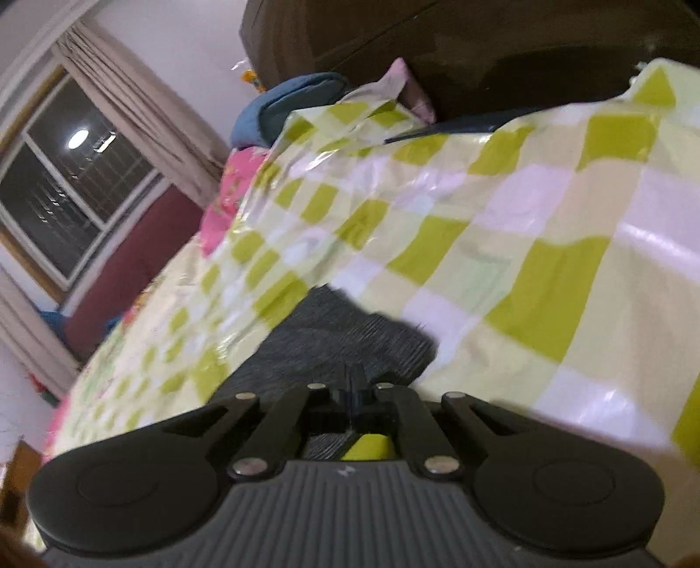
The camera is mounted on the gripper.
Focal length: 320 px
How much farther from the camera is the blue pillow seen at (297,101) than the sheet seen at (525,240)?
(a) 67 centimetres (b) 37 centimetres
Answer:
b
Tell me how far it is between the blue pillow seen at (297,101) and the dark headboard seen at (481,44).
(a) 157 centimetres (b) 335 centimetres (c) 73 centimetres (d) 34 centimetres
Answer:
d
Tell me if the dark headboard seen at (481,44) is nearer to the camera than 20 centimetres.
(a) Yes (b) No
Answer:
b
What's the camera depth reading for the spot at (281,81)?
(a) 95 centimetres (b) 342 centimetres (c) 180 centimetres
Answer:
a
